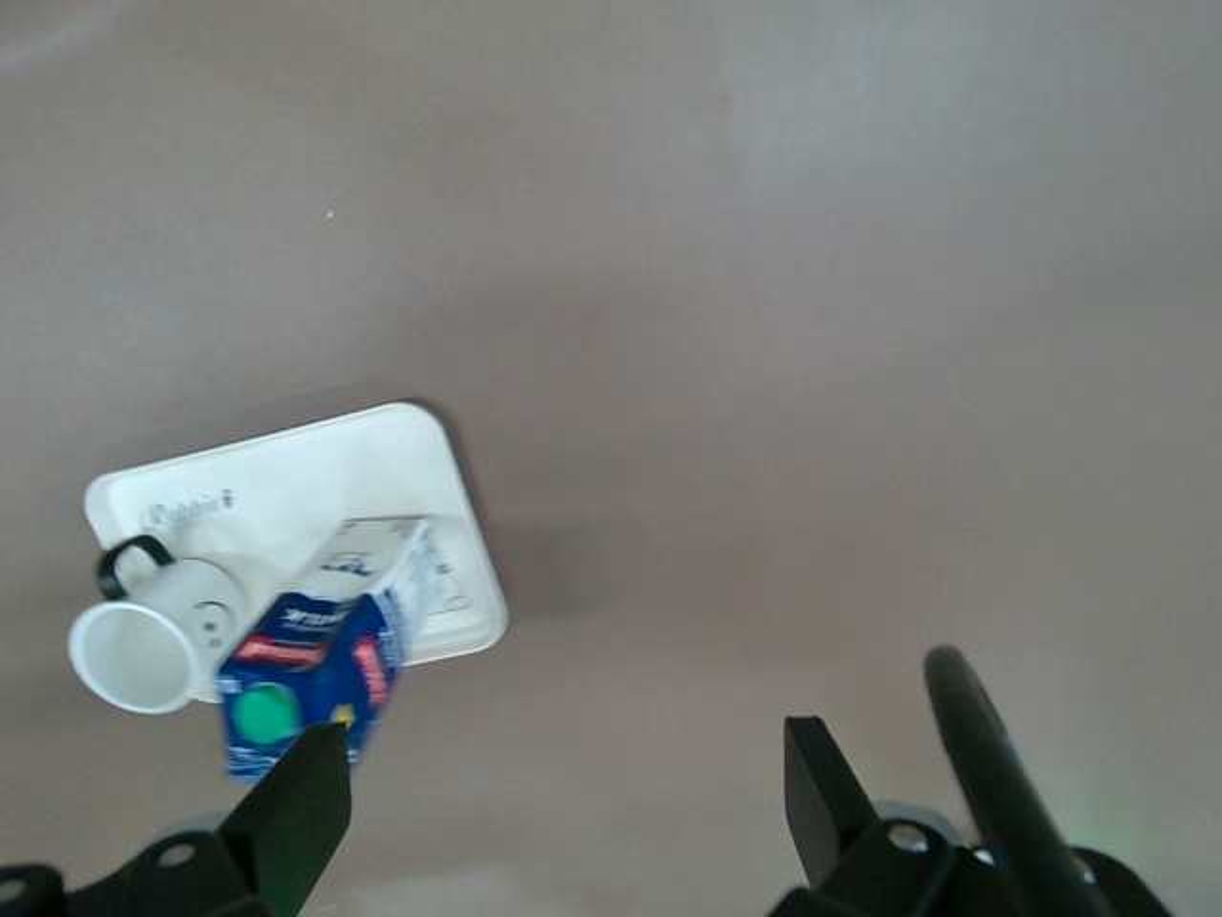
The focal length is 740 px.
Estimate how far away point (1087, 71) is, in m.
0.468
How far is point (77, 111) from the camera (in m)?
0.510
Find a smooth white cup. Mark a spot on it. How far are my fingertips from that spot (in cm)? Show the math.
Where the fingertips would meet: pixel (567, 730), depth ≈ 16.4 cm
Smooth white cup: pixel (149, 648), depth ≈ 58.5 cm
Forward = object depth − fingertip depth = 58.5 − 16.4 = 42.1 cm
Right of the fingertips ≈ -36.1 cm
Down from the fingertips ≈ 9.0 cm
Total distance = √(forward² + right² + down²) = √(42.1² + (-36.1)² + 9.0²) = 56.2 cm
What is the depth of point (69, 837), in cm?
73.2
